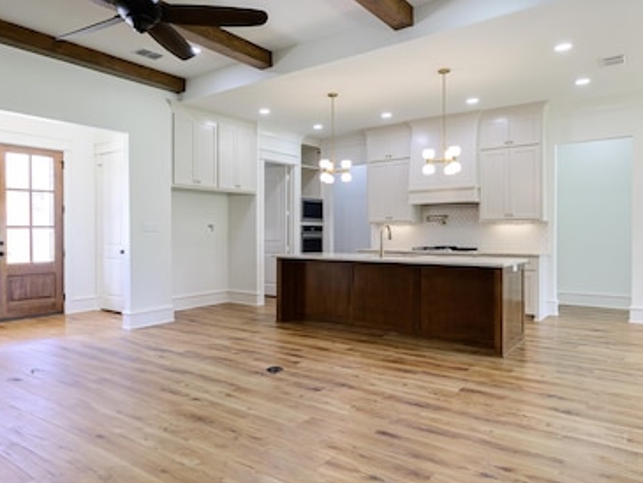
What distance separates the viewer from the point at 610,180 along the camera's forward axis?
309 inches

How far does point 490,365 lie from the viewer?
14.4 feet

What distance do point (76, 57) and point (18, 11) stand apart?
0.84m

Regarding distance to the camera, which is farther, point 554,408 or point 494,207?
point 494,207

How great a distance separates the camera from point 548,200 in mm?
6835

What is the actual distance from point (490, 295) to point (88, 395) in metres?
3.75

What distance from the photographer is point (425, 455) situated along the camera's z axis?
2.64 m

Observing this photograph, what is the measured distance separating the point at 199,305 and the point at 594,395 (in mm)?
5553

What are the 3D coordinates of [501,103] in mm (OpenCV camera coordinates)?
(2415, -1885, 6702)

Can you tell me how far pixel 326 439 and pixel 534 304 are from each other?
485 centimetres

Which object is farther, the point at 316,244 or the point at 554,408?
the point at 316,244

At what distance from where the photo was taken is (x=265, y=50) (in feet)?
16.8

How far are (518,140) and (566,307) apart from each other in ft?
9.12

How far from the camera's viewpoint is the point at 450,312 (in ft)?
16.8

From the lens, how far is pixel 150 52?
5.15 m

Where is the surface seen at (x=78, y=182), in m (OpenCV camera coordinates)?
(-3.67, -0.88, 6.89)

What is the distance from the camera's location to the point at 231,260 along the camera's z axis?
808 centimetres

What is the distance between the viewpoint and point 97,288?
7.19 m

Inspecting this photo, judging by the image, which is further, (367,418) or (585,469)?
(367,418)

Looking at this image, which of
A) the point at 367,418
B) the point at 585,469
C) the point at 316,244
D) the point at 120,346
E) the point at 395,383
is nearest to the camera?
the point at 585,469

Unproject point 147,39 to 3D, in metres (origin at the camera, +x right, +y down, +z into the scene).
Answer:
(-1.82, -2.08, 4.78)

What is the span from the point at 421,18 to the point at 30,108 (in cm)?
399

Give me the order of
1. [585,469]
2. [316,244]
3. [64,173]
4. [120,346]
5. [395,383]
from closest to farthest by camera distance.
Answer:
1. [585,469]
2. [395,383]
3. [120,346]
4. [64,173]
5. [316,244]
